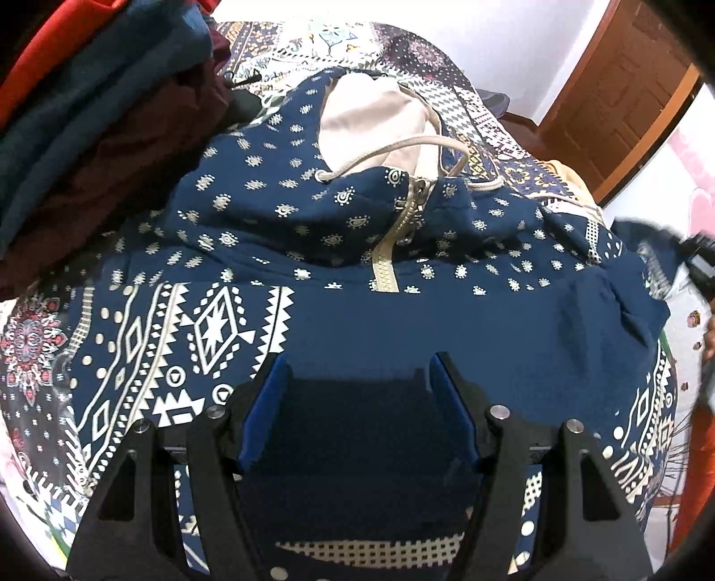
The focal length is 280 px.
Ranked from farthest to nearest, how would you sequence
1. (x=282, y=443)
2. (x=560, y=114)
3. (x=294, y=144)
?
(x=560, y=114) > (x=294, y=144) > (x=282, y=443)

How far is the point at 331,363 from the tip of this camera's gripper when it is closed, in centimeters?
2.0

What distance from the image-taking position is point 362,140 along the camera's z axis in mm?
175

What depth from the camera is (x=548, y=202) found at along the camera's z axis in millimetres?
254

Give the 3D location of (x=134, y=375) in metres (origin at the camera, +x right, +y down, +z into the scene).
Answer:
(-0.128, 0.050, 0.113)

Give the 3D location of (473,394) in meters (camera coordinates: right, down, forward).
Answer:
(0.038, 0.035, 0.081)

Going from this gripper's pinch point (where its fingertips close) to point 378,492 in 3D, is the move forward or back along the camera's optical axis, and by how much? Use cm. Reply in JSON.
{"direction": "back", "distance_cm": 2.8}

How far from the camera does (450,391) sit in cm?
8.7

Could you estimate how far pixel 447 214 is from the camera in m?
0.154

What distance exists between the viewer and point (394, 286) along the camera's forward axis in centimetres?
18.3

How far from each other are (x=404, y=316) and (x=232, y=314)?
0.102m

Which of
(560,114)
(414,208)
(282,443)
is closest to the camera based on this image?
(282,443)

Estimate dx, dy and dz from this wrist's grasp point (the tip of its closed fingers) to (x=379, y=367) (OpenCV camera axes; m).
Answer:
(0.012, 0.009, 0.017)

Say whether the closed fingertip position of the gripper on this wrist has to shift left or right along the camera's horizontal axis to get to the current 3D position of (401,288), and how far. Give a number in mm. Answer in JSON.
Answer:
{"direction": "right", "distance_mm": 30}

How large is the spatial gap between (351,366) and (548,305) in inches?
6.26

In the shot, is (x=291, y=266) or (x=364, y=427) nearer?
(x=364, y=427)

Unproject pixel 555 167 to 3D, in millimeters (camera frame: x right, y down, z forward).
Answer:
(305, -186, 311)

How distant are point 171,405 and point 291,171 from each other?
15.9 centimetres

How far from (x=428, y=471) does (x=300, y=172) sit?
0.190m

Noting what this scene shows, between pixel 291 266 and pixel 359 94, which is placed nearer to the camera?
pixel 291 266

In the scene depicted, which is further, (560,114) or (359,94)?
(560,114)

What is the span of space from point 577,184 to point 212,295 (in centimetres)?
49.0

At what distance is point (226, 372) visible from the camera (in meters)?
0.127

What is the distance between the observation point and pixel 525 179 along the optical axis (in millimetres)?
304

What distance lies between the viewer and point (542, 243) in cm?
21.6

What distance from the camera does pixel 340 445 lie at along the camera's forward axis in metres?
0.117

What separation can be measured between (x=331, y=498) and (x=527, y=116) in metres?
2.421
